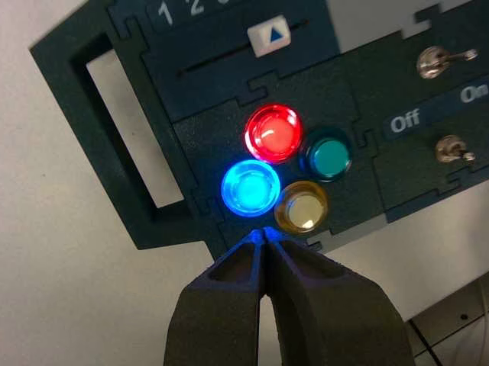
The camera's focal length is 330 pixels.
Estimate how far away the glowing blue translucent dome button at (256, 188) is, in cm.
18.5
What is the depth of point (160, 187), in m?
0.267
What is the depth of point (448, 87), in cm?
19.3
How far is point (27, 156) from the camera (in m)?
0.247
